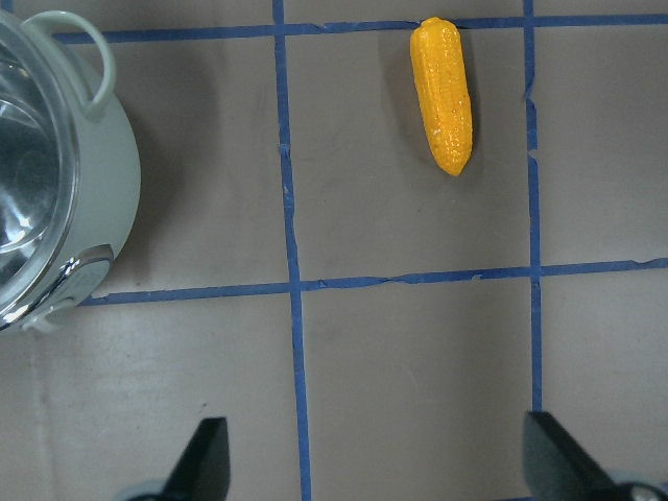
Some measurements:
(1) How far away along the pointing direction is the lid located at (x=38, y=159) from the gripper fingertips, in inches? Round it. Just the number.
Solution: 9
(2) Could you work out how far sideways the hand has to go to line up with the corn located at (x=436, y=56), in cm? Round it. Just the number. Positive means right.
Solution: 7
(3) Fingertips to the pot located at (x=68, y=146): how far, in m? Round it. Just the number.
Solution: 0.27
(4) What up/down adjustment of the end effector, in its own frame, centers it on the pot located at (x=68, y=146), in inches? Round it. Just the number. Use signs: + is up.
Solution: 4
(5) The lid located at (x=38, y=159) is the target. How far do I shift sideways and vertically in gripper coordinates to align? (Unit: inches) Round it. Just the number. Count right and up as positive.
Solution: (-10, 4)
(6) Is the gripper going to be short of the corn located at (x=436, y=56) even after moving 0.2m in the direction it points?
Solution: yes
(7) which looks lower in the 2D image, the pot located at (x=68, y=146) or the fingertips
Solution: the fingertips
